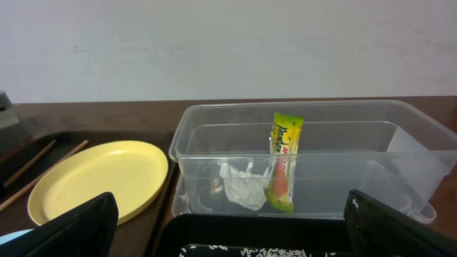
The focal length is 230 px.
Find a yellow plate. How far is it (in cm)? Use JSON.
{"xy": [121, 167], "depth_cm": 38.2}
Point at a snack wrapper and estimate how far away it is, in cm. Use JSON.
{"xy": [288, 124], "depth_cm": 33.3}
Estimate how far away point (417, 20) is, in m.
0.504
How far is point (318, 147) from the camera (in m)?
0.376
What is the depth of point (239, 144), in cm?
37.8
